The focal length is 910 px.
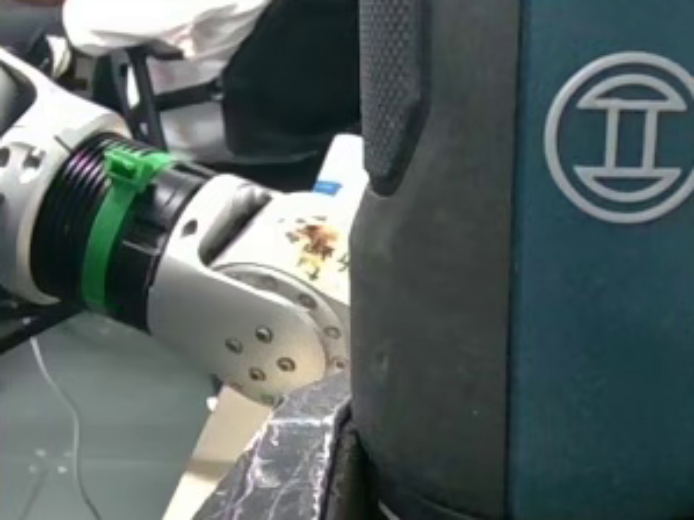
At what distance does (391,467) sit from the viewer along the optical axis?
0.07m

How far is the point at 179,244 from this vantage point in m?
0.28

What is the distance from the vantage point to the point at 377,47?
0.223ft

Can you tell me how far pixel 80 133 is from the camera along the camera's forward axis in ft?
0.94

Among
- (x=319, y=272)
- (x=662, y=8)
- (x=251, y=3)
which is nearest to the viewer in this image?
(x=662, y=8)

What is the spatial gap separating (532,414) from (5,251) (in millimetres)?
249

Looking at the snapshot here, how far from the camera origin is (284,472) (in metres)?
0.07

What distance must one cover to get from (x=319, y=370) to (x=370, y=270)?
203 millimetres

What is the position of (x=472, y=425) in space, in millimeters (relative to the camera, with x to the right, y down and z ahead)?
(10, 13, 68)

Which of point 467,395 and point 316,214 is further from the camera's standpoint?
point 316,214

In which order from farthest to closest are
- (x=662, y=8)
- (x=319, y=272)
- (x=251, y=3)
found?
1. (x=251, y=3)
2. (x=319, y=272)
3. (x=662, y=8)

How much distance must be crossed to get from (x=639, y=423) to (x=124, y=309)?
9.61 inches

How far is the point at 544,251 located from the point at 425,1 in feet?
0.06

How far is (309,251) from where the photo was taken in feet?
0.90

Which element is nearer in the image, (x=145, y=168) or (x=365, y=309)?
(x=365, y=309)

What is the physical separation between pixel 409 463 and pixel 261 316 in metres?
0.20

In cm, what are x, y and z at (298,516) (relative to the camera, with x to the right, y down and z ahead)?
(-0.3, 1.9, 6.6)

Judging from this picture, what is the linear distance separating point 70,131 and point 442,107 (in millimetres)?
241

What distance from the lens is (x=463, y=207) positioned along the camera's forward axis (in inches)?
2.55

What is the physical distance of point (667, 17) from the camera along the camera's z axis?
0.06 m

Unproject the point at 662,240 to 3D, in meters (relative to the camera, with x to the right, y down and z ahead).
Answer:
(0.022, -0.001, 0.062)

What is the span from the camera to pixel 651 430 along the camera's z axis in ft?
0.21

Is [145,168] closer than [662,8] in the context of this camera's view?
No
